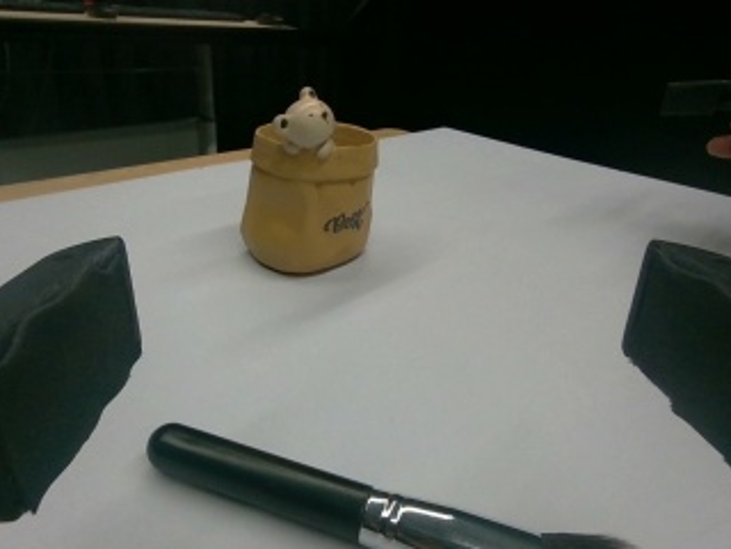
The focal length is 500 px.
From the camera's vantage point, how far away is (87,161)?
162.5cm

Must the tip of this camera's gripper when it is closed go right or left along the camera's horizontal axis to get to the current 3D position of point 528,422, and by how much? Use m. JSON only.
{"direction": "right", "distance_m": 0.063}

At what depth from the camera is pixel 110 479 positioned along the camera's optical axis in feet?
0.536

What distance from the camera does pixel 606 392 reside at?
0.770 feet

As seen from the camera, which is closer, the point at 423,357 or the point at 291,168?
the point at 423,357

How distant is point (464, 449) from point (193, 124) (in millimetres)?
1878

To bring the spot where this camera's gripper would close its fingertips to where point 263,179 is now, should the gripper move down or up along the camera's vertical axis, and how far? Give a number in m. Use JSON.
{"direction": "up", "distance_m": 0.057}

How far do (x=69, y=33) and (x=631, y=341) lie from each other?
49.81 inches

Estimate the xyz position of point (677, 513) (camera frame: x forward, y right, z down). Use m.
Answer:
(0.177, 0.110, 0.084)

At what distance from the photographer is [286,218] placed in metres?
0.285

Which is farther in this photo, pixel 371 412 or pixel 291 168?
pixel 291 168

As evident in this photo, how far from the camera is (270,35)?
1.333 m

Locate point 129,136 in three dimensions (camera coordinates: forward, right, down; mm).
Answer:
(1684, -820, -480)

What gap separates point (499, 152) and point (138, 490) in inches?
23.51

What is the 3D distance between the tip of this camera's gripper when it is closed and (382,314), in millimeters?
165

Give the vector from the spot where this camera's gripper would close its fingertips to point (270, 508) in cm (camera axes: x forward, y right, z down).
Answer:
(4.3, -3.6, 7.2)

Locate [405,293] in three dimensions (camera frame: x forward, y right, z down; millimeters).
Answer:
(299, 24, 12)

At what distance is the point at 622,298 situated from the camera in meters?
0.320

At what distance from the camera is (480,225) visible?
41.1 cm

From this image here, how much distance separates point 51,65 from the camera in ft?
5.362

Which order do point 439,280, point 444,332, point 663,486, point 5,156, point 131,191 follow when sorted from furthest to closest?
1. point 5,156
2. point 131,191
3. point 439,280
4. point 444,332
5. point 663,486

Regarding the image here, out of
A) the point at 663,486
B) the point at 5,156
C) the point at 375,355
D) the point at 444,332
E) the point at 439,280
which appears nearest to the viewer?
the point at 663,486

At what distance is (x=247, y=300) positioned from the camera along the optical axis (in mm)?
274

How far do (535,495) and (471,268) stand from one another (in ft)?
0.589

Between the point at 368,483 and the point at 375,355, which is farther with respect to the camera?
the point at 375,355

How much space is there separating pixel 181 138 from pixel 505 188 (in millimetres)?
1609

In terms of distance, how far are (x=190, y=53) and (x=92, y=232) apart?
1848mm
